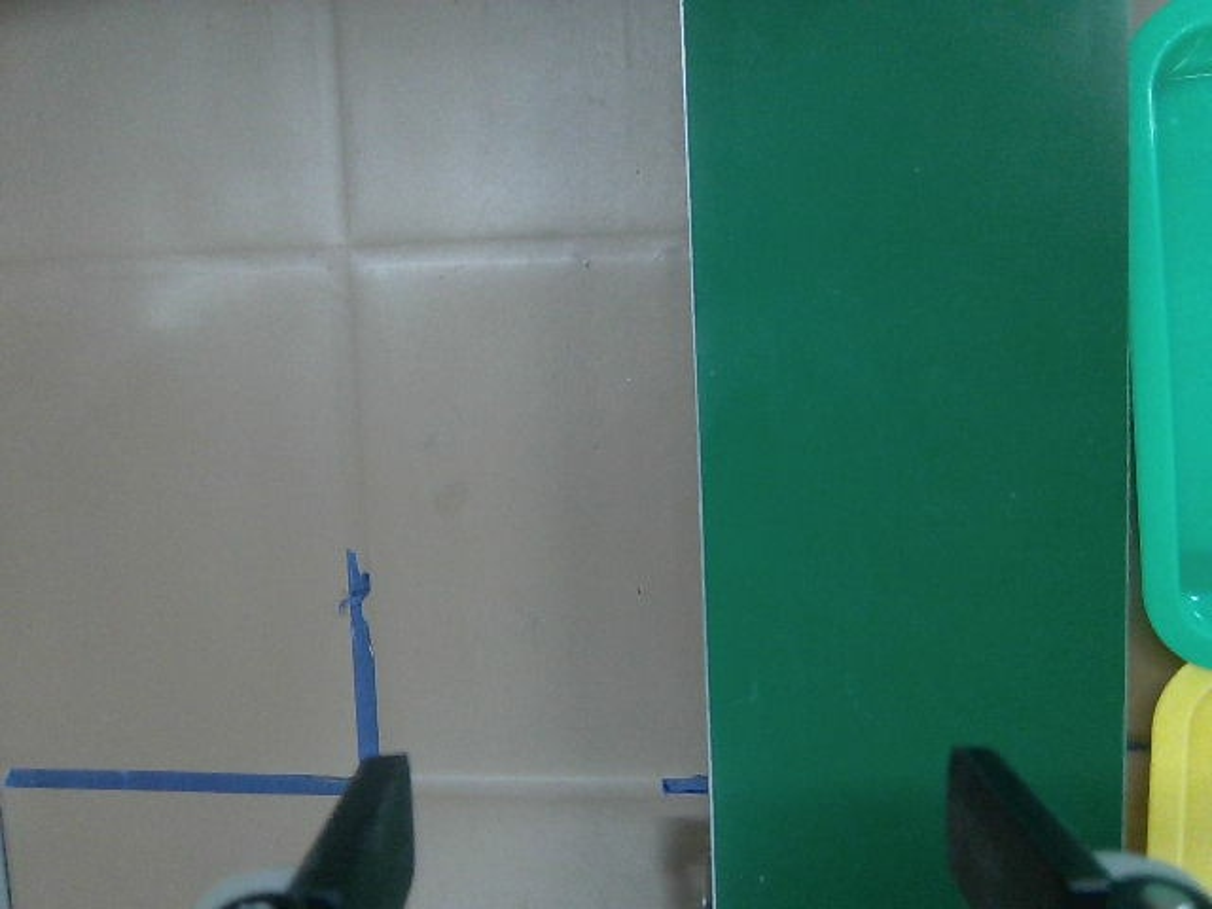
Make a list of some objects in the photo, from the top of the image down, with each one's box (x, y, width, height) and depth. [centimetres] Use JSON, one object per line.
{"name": "green board", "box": [684, 0, 443, 909], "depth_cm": 30.1}
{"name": "green plastic tray", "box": [1131, 0, 81, 667], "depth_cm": 33.4}

